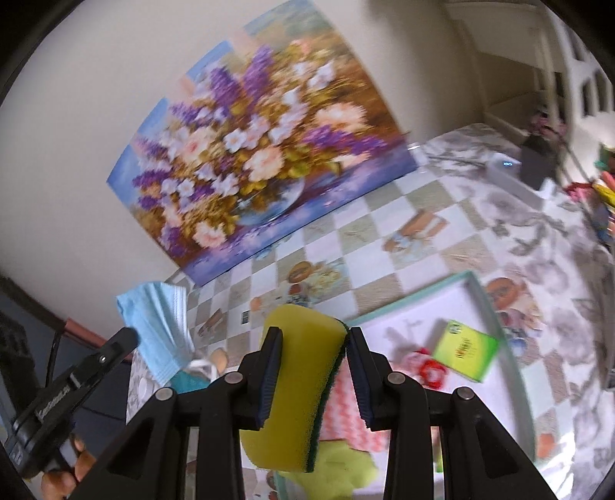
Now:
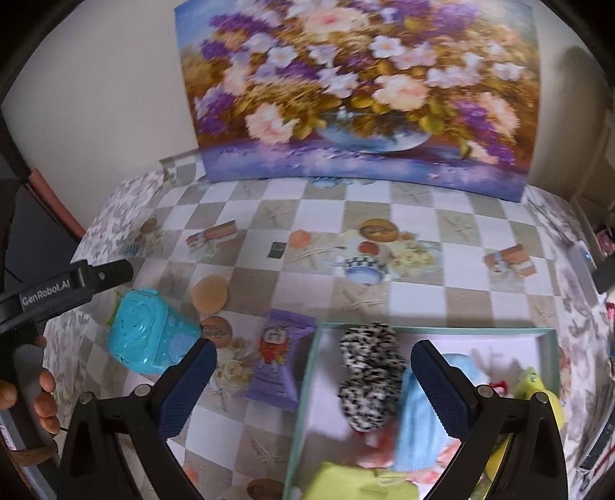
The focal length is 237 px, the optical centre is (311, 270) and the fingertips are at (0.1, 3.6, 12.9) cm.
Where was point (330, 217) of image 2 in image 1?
[269, 278]
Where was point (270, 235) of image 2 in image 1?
[239, 309]
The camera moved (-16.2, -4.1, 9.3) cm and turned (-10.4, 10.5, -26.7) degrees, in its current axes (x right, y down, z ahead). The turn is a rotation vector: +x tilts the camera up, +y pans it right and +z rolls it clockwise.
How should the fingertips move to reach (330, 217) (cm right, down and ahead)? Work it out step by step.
Match in image 1: (269, 278)
Lens distortion: small
With the camera's turn undone = (269, 278) rotated by (10.4, -10.5, 26.7) degrees = (234, 204)
Disparity in x = 234 - 330 = -96 px
Pixels from centre = 234 - 311 = -77 px
Depth = (focal length × move right - pixels from centre × move ahead) / disparity = (237 × (-16.2) - (-77) × 9.3) / (-96) = (-3839.4 - (-716.1)) / (-96) = -3123.3 / (-96) = 32.5 cm
Right of the camera ≈ 2.7 cm
Down from the camera ≈ -7.5 cm
From the fingertips = (right, down, depth) - fingertips = (2.7, -7.5, 32.5) - (0.1, 3.6, 12.9) = (2.6, -11.1, 19.6) cm
Between the fingers? no
